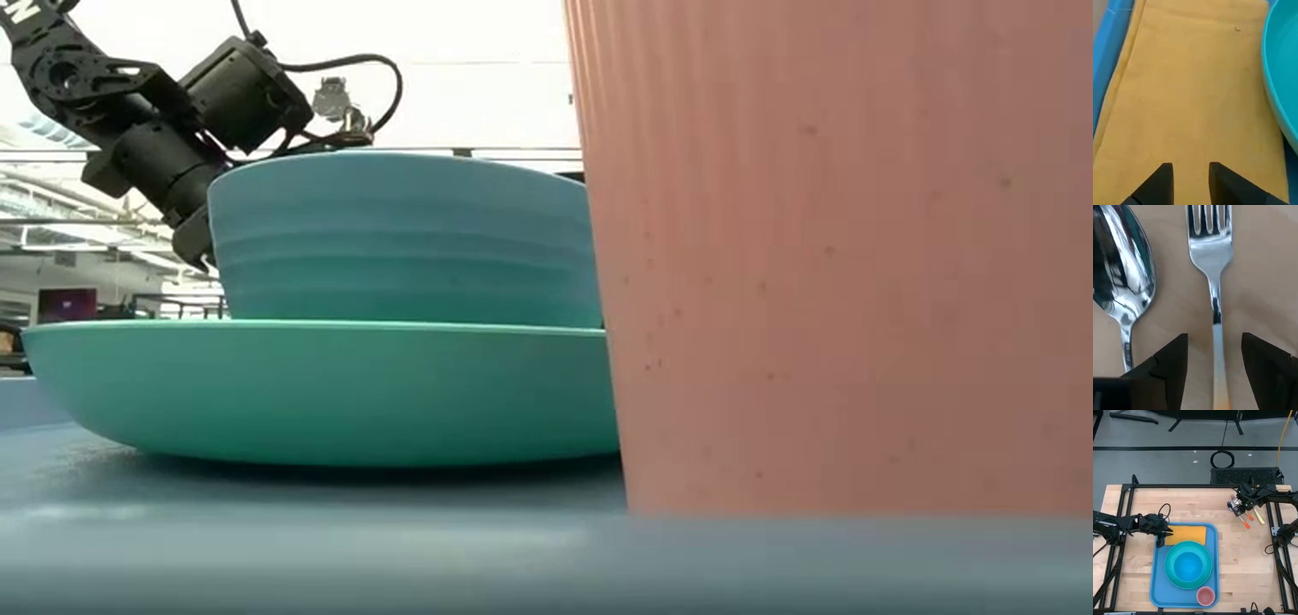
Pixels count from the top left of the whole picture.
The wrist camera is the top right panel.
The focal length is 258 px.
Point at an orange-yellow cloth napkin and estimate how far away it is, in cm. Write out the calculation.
Position in the image: (1186, 99)
Edge pixels: (1105, 98), (1284, 152)
Apparent size = √((1284 − 1105)² + (152 − 98)²) = 187 px
Physical size ≈ 11.6 cm
Distance = focal length × physical size / apparent size = 258 × 11.6 / 187 = 16.0 cm
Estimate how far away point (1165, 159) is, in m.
0.150
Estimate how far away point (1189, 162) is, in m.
0.151
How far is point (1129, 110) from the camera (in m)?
0.164
